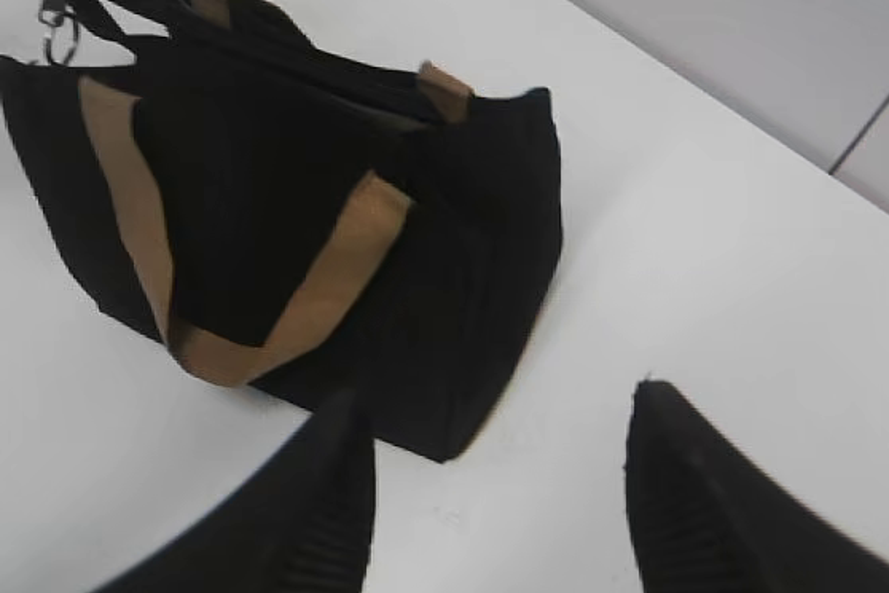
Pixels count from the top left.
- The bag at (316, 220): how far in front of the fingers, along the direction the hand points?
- 22.7 cm
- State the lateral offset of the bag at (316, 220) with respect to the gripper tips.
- left: 7.9 cm
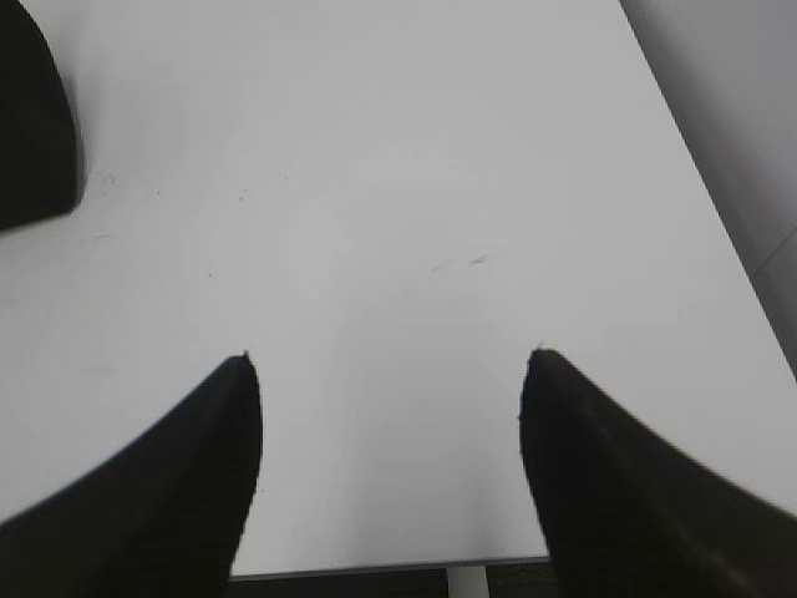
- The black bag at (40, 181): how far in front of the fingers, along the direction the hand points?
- 28.4 cm
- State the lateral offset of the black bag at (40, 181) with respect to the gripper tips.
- left: 21.8 cm
